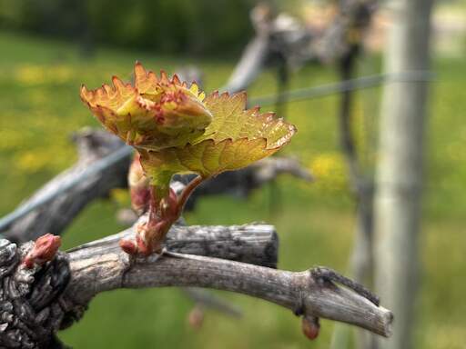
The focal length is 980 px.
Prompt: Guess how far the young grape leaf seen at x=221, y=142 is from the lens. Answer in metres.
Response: about 0.233 m

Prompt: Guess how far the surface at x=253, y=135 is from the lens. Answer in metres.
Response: about 0.239 m

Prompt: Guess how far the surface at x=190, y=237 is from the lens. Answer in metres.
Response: about 0.269 m

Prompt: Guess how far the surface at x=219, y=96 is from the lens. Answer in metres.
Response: about 0.239 m

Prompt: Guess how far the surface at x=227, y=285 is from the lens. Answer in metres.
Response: about 0.245 m

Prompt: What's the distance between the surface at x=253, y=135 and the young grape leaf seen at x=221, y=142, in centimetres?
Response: about 1.0 cm

